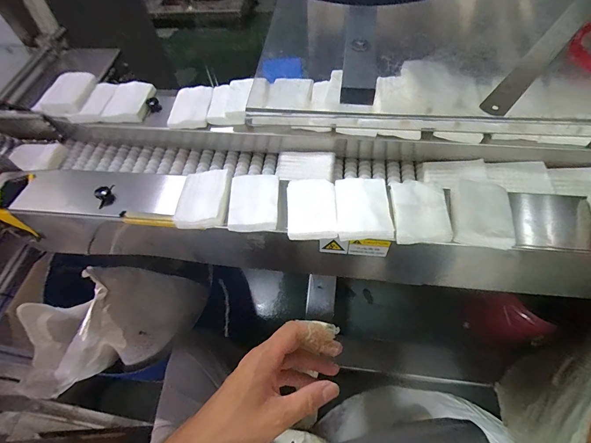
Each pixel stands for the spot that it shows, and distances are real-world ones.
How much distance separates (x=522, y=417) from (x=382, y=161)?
815 millimetres

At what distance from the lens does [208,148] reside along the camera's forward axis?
2.206 ft

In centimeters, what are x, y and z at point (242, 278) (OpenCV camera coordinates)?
(-22.7, 24.2, 134.8)

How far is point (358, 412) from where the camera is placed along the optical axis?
3.723 ft

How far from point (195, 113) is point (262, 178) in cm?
20.5

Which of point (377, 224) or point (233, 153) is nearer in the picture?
point (377, 224)

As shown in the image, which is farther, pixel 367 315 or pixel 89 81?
pixel 367 315

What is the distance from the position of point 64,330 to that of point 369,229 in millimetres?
905

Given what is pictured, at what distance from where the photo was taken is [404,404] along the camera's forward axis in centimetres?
111.9

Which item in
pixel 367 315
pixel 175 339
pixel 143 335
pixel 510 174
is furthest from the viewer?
pixel 367 315

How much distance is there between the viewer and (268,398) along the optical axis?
295mm

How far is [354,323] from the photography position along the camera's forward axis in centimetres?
134.8

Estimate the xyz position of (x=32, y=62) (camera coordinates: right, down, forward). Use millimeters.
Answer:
(-625, -378, 755)

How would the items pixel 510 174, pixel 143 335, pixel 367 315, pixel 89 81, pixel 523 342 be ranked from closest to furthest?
pixel 510 174 < pixel 89 81 < pixel 143 335 < pixel 523 342 < pixel 367 315

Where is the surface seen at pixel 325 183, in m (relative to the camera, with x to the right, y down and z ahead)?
(0.046, -0.058, 0.481)

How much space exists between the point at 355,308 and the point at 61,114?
1.176 meters

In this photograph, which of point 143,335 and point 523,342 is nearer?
point 143,335

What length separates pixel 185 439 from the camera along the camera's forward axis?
28.6cm

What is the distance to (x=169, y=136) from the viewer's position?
0.672 m

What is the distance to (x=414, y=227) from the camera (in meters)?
0.432

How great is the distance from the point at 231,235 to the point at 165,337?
38.7 centimetres

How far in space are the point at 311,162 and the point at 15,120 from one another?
564 millimetres

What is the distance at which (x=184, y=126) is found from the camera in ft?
1.964
